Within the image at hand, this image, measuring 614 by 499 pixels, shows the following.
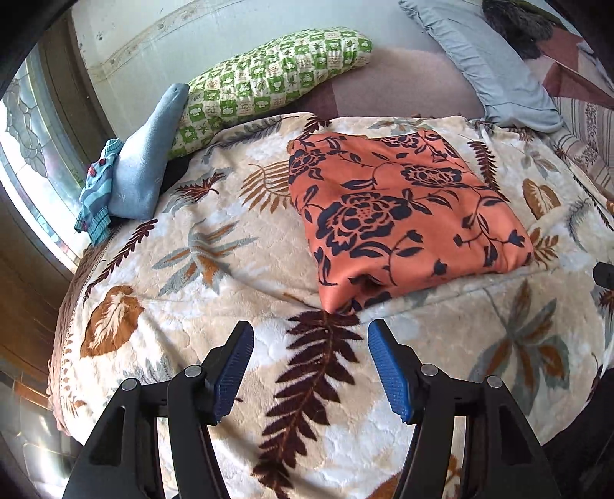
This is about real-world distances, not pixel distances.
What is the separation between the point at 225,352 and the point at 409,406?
0.225 ft

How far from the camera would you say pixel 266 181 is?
0.41 metres

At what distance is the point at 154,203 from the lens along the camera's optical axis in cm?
44.6

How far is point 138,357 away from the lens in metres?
0.22

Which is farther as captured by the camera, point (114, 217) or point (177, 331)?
point (114, 217)

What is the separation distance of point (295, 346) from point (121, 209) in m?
0.53

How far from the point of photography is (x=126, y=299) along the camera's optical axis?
281mm

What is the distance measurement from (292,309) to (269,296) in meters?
0.03

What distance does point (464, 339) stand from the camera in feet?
0.59

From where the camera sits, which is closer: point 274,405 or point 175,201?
point 274,405

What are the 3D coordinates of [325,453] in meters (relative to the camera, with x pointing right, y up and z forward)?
(0.014, -0.160, 0.154)

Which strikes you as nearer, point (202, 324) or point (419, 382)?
point (419, 382)

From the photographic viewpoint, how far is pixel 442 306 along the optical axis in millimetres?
210

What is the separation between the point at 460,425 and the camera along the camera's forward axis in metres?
0.14

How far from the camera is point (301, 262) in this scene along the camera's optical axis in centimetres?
29.0

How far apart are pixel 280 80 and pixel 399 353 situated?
632mm

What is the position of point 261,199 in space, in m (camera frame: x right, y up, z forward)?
(-0.075, 0.100, 0.381)
